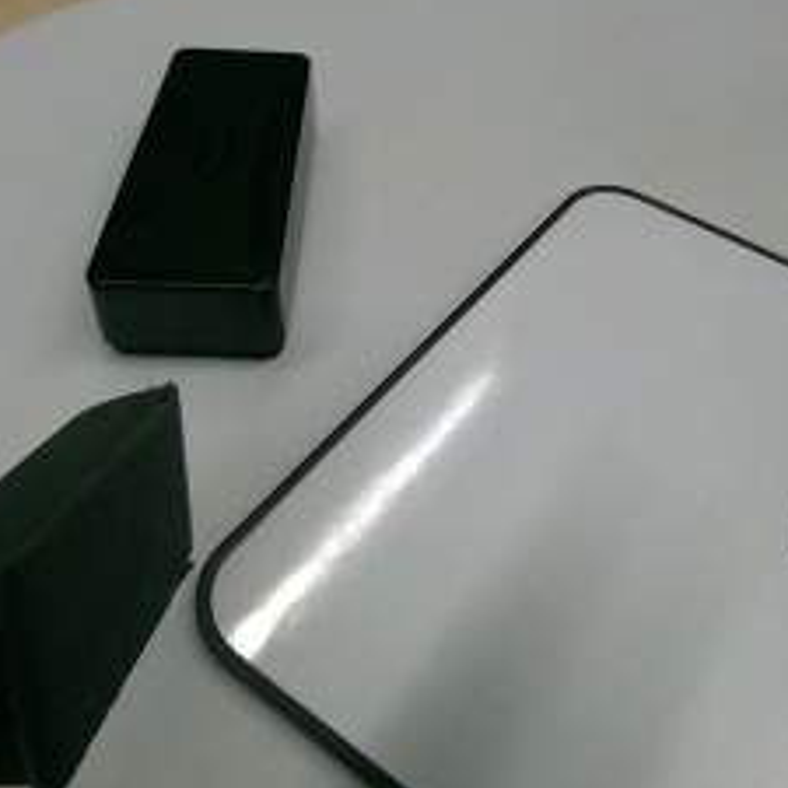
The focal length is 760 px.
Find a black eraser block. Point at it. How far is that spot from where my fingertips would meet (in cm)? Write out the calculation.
Where the fingertips would meet: at (500, 422), depth ≈ 11.2 cm
Black eraser block: at (197, 246), depth ≈ 20.1 cm
Ahead = object depth - fingertip depth = 20.1 - 11.2 = 8.9 cm
Right of the fingertips ≈ -7.1 cm
Down from the fingertips ≈ -4.1 cm
Total distance = √(ahead² + right² + down²) = √(8.9² + (-7.1)² + (-4.1)²) = 12.1 cm
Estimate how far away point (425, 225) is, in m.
0.257
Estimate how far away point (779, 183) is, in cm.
28.9
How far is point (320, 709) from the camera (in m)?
0.152
